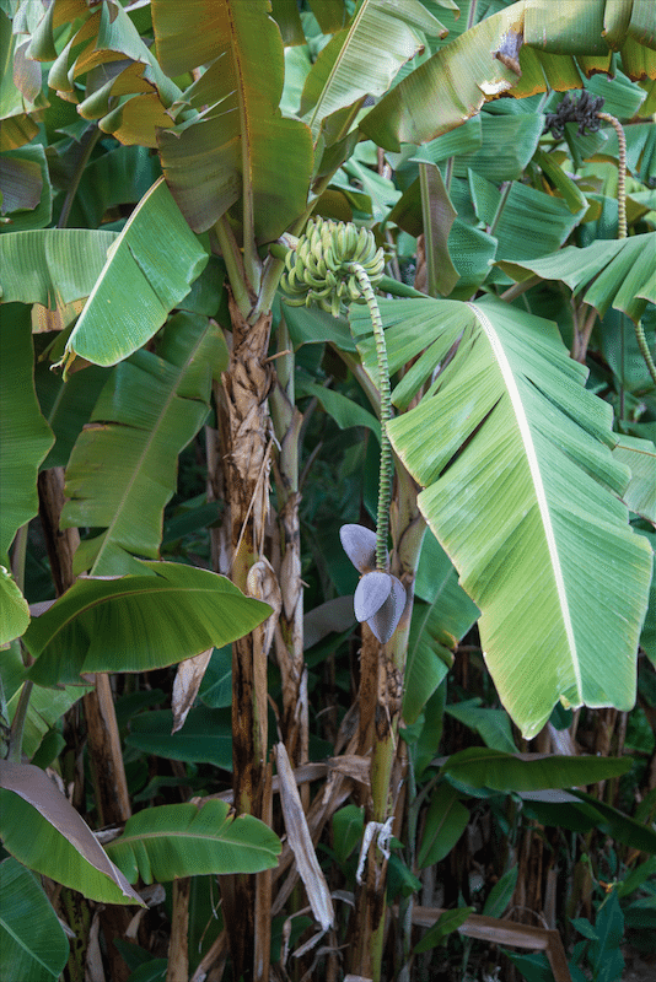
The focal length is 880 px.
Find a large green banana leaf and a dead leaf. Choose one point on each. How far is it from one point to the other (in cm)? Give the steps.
Large green banana leaf: at (139, 446), depth ≈ 286.7 cm
Dead leaf: at (304, 842), depth ≈ 267.6 cm
Gap across the image ≈ 132.8 cm
Depth gap = 286.7 − 267.6 = 19.1 cm
Distance = √(gap across the image² + depth gap²) = √(132.8² + 19.1²) = 134.2 cm
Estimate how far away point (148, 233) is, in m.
2.355
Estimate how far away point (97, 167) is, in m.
3.174
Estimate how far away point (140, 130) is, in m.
2.477
